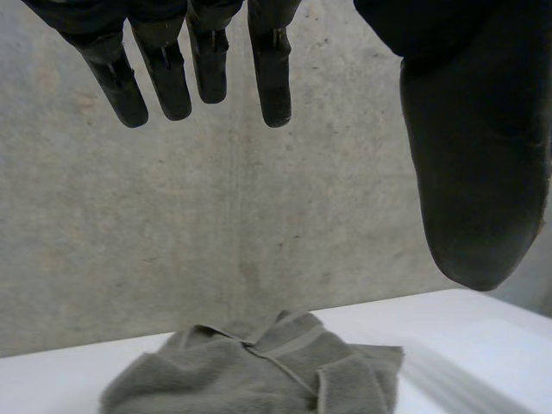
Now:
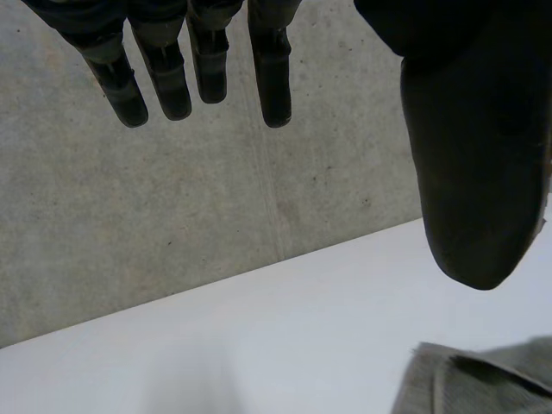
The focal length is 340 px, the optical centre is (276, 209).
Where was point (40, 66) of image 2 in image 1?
[30, 82]
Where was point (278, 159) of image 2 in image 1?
[249, 220]
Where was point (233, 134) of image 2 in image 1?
[210, 187]
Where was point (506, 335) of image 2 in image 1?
out of view
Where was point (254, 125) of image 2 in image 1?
[232, 182]
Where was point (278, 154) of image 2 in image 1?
[250, 215]
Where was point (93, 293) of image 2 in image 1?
[16, 327]
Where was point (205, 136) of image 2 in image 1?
[182, 184]
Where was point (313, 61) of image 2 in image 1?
[300, 135]
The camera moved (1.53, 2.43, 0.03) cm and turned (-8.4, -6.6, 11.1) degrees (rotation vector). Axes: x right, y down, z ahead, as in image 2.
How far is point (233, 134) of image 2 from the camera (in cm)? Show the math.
Match in image 1: (210, 187)
Lens distortion: small
Without the rotation = (210, 187) rotated by (8.4, 6.6, -11.1) degrees = (241, 147)
Disparity in y = 147 − 134 = 13 px
Pixels from centre = 147 − 209 = -62 px
Depth = (focal length × move down − pixels from centre × move ahead) / disparity = (340 × 2.43 − (-62) × 0.03) / 13 = (826.2 − (-1.86)) / 13 = 828.06 / 13 = 63.7 cm
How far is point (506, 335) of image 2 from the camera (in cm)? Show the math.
Match in image 1: out of view, so can't triangulate
Depth ≈ 38.0 cm
